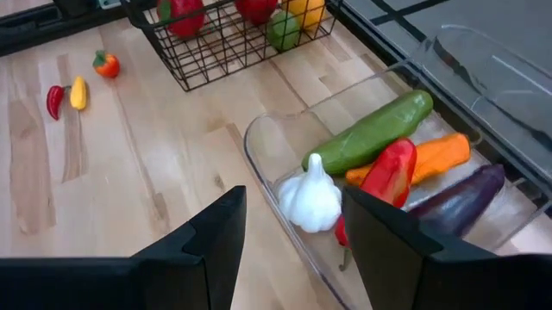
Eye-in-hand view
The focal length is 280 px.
If the picture were rotated 270 degrees clockwise, would the cucumber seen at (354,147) appear below or above the slim yellow pepper seen at (79,84)?
A. below
B. above

B

Is this statement true or false: the cucumber is not to the right of the red pepper seen at (54,97)?
A. true
B. false

B

If the gripper's shell got scuffed by the slim yellow pepper seen at (79,84), which side, left or right in the camera's view, would the scuff most likely be on?
A. right
B. left

B

Suppose a haze effect is added that grows stronger toward the bottom of the picture; which of the cucumber or the red pepper seen at (54,97) looks hazier?
A. the cucumber
B. the red pepper

A

